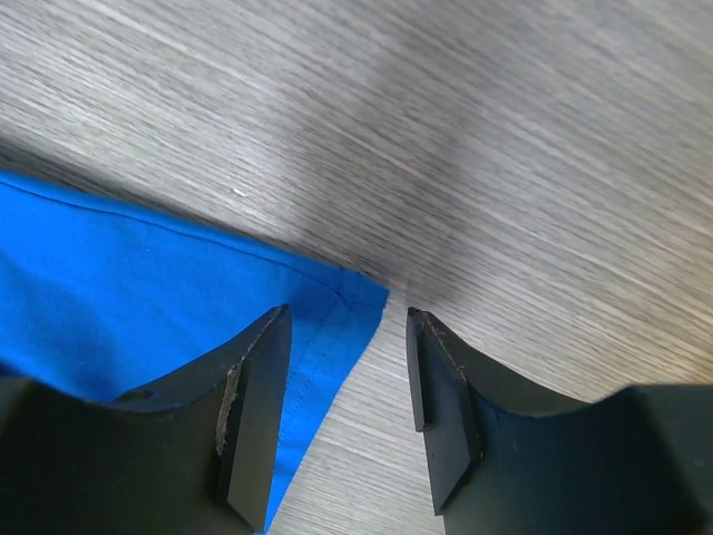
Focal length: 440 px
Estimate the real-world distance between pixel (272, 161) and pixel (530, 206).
8.4 cm
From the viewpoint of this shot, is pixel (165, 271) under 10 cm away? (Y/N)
N
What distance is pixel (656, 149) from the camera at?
13.1 cm
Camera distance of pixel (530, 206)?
14.0 cm
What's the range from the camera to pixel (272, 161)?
13.7 cm
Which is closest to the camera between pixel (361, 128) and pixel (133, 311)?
pixel (361, 128)
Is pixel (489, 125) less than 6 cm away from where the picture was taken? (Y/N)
N
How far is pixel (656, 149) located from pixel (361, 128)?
9.0 cm
